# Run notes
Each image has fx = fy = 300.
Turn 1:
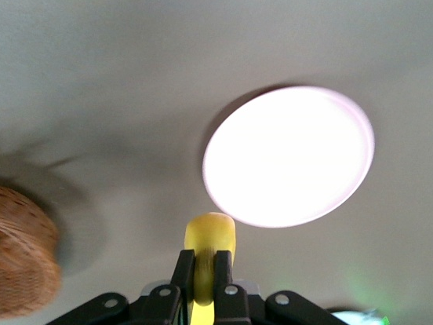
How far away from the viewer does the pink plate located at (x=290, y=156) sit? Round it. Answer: 37 centimetres.
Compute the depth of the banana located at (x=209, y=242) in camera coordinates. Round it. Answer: 17 centimetres.
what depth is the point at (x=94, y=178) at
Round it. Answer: 39 centimetres.
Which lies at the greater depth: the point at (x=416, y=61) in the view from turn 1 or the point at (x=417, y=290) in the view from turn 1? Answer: The point at (x=417, y=290) in the view from turn 1.
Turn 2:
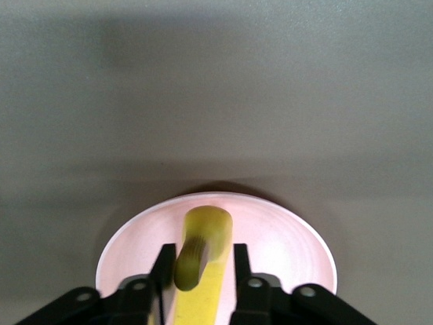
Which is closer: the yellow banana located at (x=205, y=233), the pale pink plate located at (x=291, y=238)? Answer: The yellow banana.
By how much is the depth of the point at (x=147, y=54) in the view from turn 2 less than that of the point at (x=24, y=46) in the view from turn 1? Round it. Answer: 10 centimetres.
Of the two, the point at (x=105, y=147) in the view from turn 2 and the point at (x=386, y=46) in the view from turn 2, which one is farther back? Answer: The point at (x=105, y=147) in the view from turn 2.
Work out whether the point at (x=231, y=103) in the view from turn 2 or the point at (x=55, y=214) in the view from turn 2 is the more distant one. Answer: The point at (x=55, y=214) in the view from turn 2.
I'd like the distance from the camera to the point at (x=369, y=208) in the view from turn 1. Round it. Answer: 44 centimetres.
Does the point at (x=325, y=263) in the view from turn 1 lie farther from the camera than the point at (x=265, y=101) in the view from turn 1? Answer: Yes.
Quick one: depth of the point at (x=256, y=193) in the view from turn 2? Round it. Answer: 24 centimetres.
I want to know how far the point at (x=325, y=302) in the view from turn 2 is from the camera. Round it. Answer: 11 centimetres.
